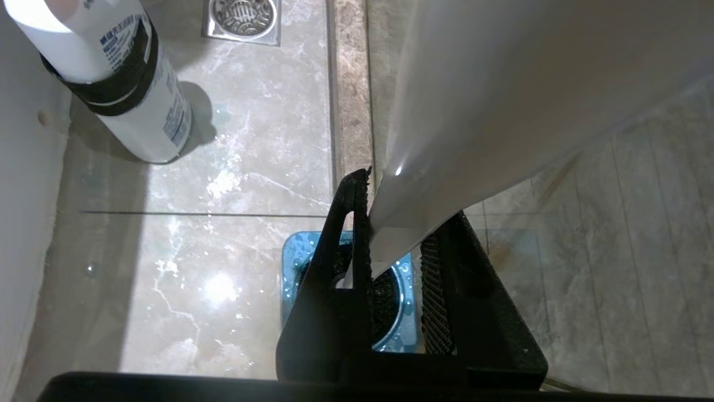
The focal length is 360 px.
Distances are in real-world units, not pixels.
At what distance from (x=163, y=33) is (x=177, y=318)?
356 mm

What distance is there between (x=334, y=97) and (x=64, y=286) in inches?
14.52

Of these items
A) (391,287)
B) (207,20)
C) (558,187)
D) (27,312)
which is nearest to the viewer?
(391,287)

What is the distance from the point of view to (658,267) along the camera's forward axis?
545 mm

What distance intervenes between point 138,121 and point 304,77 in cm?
23.6

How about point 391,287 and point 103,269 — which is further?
point 103,269

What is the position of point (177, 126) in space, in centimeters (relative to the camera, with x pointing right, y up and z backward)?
(-19.7, 8.2, -38.8)

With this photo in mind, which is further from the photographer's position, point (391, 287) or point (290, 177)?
point (290, 177)

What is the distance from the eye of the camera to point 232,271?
41.6 cm

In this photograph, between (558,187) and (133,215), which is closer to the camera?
(133,215)

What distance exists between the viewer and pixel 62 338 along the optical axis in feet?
1.19

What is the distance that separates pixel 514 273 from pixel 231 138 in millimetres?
414

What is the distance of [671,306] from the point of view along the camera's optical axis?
1.748ft

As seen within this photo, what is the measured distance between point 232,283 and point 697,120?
0.83 metres

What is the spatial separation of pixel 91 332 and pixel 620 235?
70.7 cm

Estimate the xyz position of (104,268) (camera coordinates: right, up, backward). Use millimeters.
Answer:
(-274, -72, -383)

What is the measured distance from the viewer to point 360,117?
44.6 cm

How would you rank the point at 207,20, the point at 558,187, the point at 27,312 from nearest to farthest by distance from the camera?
the point at 27,312 → the point at 207,20 → the point at 558,187

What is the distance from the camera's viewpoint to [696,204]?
591 mm

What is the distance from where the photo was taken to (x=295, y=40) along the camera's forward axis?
1.661ft

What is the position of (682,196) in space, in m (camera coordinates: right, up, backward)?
(0.539, 0.009, -0.590)

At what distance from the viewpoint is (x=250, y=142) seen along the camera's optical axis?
1.496ft

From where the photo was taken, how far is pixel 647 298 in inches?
20.75
